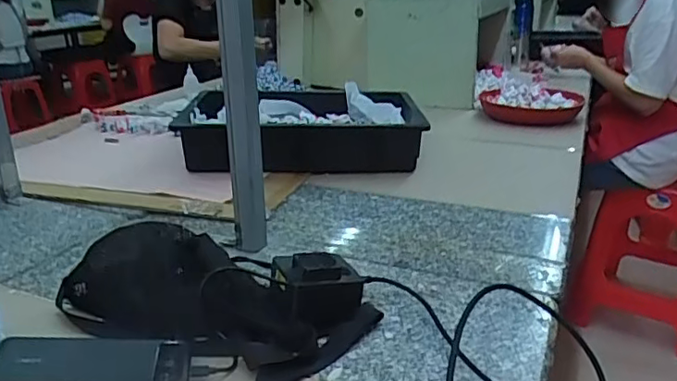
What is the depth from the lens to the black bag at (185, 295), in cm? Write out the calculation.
Edge pixels: (56, 305), (312, 328)
True span parallel to the image plane ≈ 26.6 cm
Span in pixels = √((312 - 56)² + (328 - 305)²) = 257 px
Focal length ≈ 580 px
Distance = focal length × true span / span in pixels = 580 × 26.6 / 257 = 60.0 cm
